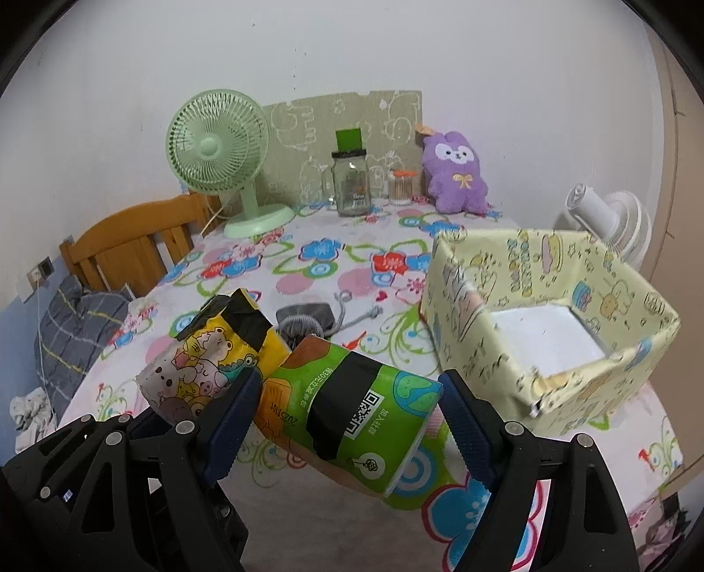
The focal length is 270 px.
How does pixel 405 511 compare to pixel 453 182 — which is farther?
pixel 453 182

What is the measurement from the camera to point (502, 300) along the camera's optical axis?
0.802ft

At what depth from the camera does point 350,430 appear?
3.62 inches

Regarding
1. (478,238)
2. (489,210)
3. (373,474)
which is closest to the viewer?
(373,474)

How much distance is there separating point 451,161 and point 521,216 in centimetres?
33.4

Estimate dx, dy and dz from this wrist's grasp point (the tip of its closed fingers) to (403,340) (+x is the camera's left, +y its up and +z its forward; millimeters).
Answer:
(-51, -1, 127)

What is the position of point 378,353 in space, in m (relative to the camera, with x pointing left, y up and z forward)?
(-0.026, -0.048, 0.247)

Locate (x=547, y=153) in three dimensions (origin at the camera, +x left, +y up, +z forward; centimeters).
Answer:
(-56.1, 42.1, 53.0)

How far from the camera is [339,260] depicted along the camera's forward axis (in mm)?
401

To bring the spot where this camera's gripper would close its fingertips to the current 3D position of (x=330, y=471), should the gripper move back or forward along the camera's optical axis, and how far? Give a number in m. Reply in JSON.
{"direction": "back", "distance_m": 0.038}

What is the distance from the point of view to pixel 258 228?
0.54 metres

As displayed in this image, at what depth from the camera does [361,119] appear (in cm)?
54.4

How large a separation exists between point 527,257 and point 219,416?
269 millimetres

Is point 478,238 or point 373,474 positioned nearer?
point 373,474

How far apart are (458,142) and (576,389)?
2.014 feet

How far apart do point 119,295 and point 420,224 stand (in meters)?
1.02

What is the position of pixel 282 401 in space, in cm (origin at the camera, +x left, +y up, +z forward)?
(2.8, -4.2, 10.6)

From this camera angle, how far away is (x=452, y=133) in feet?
1.74

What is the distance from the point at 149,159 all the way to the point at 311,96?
0.52 m

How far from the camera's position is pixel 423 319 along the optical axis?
0.28 metres

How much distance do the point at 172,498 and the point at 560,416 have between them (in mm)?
178

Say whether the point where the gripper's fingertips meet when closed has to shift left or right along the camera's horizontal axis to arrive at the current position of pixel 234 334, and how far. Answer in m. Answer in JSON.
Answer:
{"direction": "left", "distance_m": 0.057}

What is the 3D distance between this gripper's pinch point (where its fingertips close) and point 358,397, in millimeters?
25

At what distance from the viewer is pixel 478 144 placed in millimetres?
554

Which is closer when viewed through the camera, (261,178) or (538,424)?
(538,424)

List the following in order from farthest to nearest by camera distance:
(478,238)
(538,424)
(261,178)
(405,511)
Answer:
(261,178) > (478,238) > (405,511) > (538,424)

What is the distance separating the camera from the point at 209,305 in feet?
0.41
